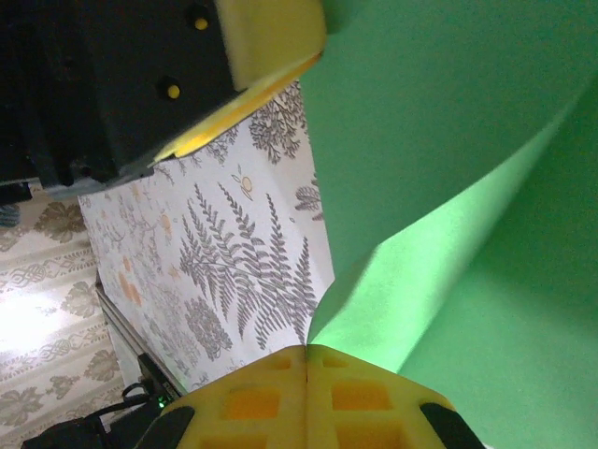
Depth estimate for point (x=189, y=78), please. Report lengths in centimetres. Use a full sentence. In this image, the depth of point (x=189, y=78) is roughly 8.5 cm.
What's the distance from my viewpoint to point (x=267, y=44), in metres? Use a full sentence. The camera sees point (x=267, y=44) at a depth of 0.090 m.
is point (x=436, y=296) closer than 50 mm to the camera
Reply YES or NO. NO.
